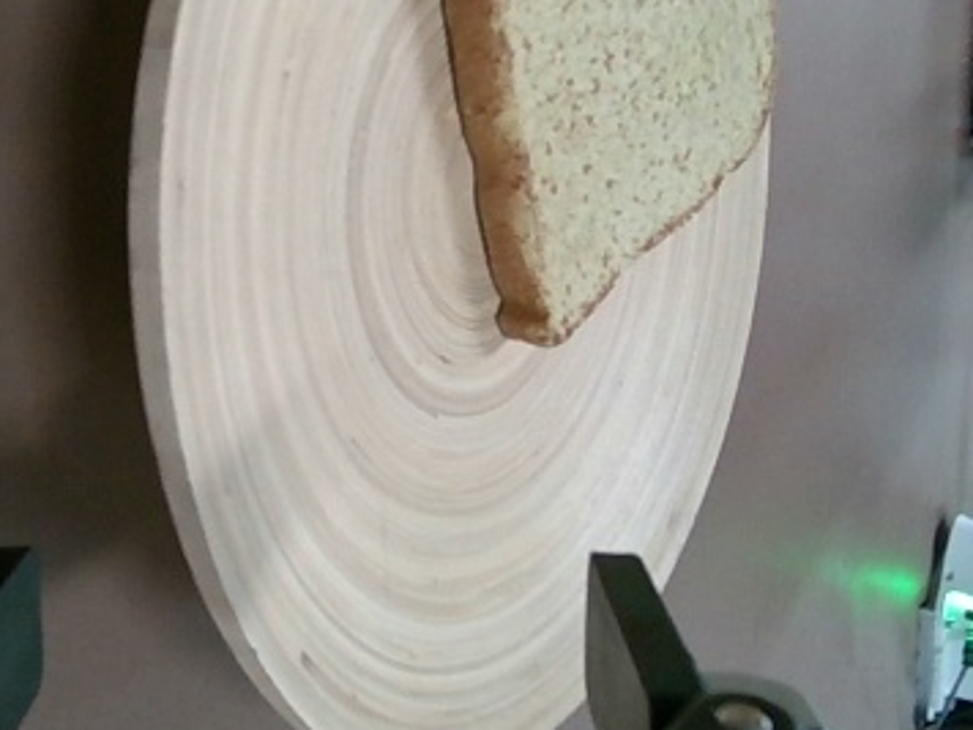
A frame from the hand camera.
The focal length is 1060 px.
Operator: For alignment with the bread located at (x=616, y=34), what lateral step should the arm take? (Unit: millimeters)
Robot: 81 mm to the right to line up with the bread located at (x=616, y=34).
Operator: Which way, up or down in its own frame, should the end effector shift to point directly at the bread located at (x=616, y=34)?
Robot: For pointing at the bread located at (x=616, y=34), the required vertical shift in the gripper's frame is up.
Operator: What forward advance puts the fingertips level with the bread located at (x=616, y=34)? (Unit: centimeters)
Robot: Approximately 16.3 cm.
